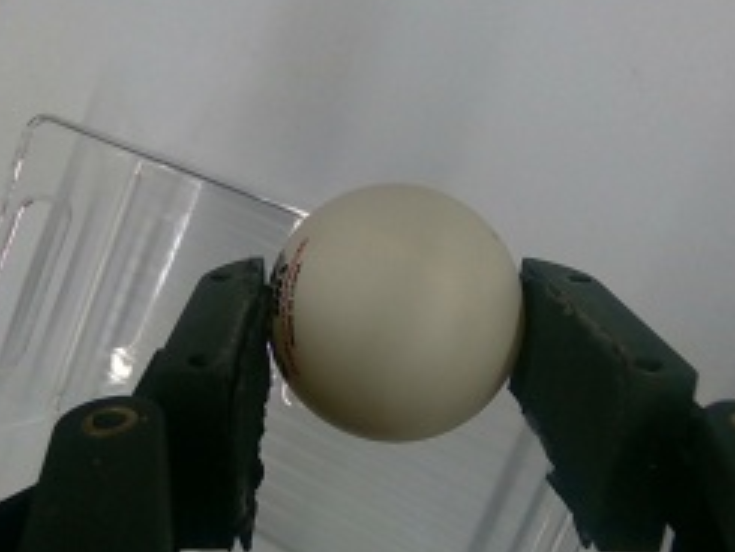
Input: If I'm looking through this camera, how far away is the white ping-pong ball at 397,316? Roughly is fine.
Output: Around 8 centimeters.
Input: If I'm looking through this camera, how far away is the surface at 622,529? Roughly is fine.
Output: Around 7 centimeters.
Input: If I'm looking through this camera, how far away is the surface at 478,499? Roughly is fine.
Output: Around 29 centimeters.
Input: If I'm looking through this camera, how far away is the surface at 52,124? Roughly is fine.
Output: Around 34 centimeters.
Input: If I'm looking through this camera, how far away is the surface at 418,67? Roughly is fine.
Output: Around 29 centimeters.
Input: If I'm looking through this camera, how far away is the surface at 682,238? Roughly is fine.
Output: Around 27 centimeters.
